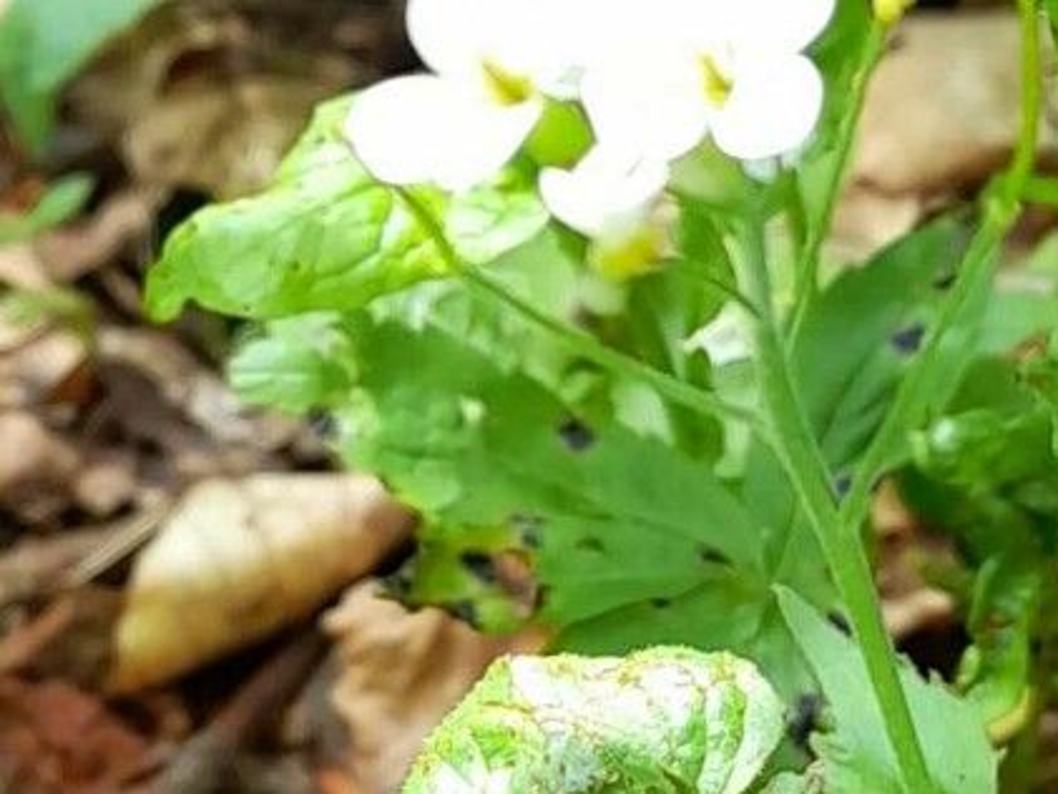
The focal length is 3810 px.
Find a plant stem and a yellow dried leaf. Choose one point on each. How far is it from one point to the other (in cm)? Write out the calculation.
Plant stem: pixel (898, 719), depth: about 21.6 cm
Yellow dried leaf: pixel (247, 566), depth: about 36.3 cm
Offset in the image plane: about 5.9 cm
Depth offset = 36.3 - 21.6 = 14.7 cm
Straight-line distance = sqrt(offset in the image plane^2 + depth offset^2) = sqrt(5.9^2 + 14.7^2) = 15.8 cm
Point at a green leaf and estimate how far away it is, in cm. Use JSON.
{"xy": [546, 481], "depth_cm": 27.3}
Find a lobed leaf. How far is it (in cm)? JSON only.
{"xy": [327, 237], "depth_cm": 24.0}
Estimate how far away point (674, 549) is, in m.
0.271
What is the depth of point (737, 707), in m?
0.217
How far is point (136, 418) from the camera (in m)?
0.388
